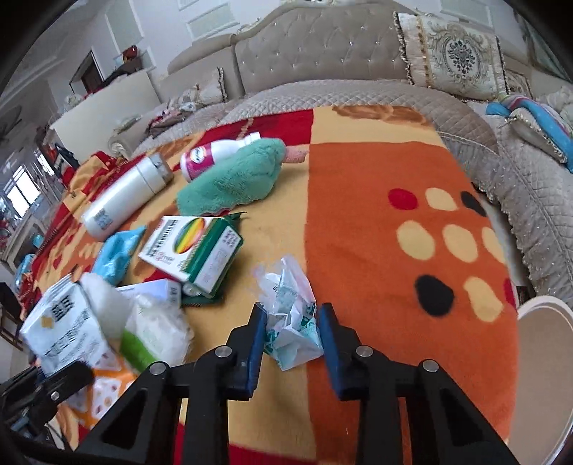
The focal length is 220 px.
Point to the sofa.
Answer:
(315, 47)

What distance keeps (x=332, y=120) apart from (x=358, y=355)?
35.9cm

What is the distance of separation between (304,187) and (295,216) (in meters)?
0.04

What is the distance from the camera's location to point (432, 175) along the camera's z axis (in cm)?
18.7

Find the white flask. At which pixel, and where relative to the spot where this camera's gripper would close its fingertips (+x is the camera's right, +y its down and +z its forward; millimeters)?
[125, 193], offset (-252, -130, 134)

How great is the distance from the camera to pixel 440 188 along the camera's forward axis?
174 mm

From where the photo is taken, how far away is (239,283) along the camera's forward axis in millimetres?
165

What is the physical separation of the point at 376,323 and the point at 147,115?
2.11 meters

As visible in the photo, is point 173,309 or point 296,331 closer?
point 296,331

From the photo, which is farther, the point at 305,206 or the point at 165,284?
the point at 305,206

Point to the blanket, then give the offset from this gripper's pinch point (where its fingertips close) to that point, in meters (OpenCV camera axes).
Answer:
(376, 200), offset (0.078, -0.085, 0.054)

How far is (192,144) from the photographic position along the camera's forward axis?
42.1cm

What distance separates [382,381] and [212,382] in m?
0.06

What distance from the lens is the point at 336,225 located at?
0.17 meters

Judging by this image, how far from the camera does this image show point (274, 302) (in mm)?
117

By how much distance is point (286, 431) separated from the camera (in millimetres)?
95

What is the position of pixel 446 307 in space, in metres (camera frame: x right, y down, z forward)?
(0.102, 0.034, 0.114)

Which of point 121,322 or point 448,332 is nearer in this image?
point 448,332

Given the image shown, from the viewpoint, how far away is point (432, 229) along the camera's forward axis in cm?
15.0

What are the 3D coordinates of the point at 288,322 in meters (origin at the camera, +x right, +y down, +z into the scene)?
(0.000, 0.035, 0.110)
